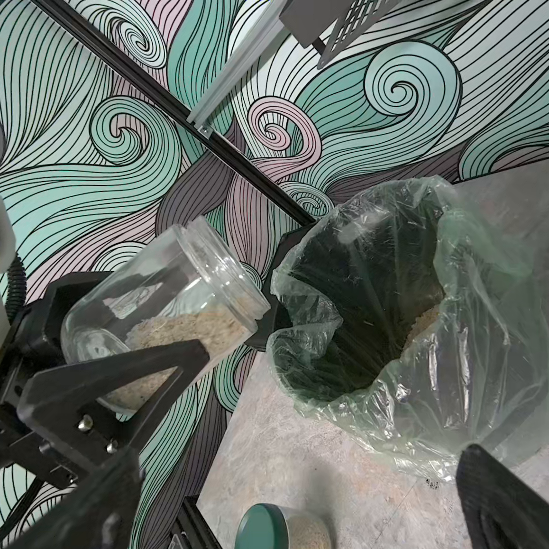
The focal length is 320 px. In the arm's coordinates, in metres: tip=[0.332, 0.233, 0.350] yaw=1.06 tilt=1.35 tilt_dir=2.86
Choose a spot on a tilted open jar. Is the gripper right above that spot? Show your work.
Tilted open jar: at (163, 295)
Where the gripper would land: right of the image
Gap right in the image ≈ -0.070 m
Gap up in the image ≈ 0.088 m
Image right, in the arm's axes = (cos(yaw), sin(yaw)) = (cos(1.06), sin(1.06)) = (0.489, 0.872)
Image up, in the arm's axes = (-sin(yaw), cos(yaw)) = (-0.872, 0.489)
Move = gap right × image right + gap up × image up = -0.070 × (0.489, 0.872) + 0.088 × (-0.872, 0.489) = (-0.111, -0.018) m
New position = tip + move = (0.332, 0.233) + (-0.111, -0.018) = (0.221, 0.215) m
Length of the move = √((-0.111)² + (-0.018)²) = 0.112 m
Lined up (within 0.02 m)? 0.112 ≥ 0.02, so no
